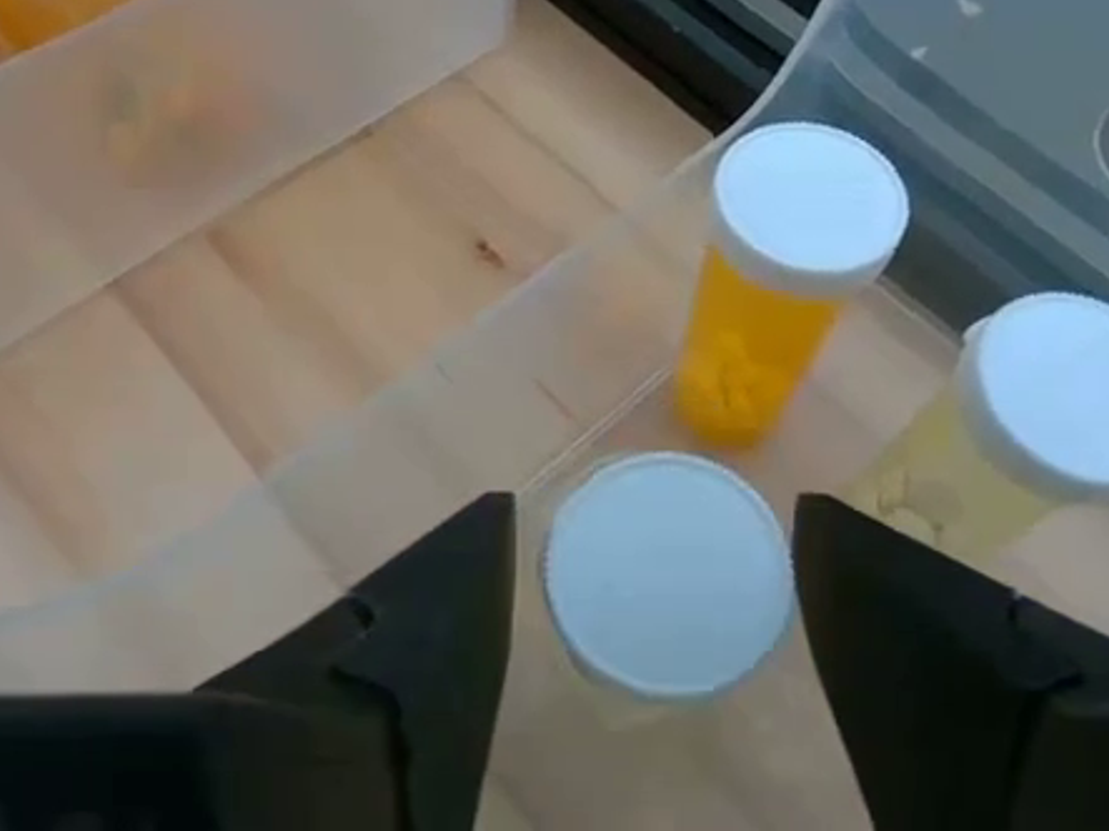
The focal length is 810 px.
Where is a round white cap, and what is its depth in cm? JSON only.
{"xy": [812, 203], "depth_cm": 10.4}
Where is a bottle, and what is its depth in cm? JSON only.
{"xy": [1057, 421], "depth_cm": 8.9}
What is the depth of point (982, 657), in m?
0.06
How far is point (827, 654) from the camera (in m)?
0.09
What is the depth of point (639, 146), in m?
0.20
